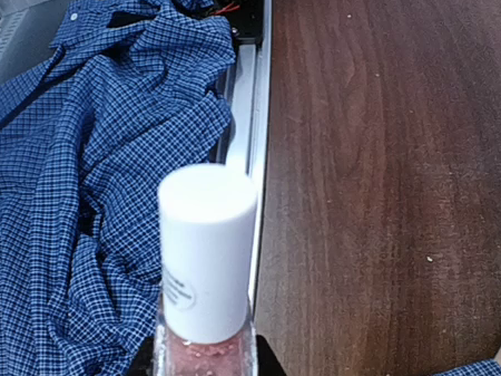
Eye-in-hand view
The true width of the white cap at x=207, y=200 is 1.4 cm.
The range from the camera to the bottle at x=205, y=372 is 6.2 cm.
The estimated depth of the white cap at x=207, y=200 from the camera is 5.4 cm.
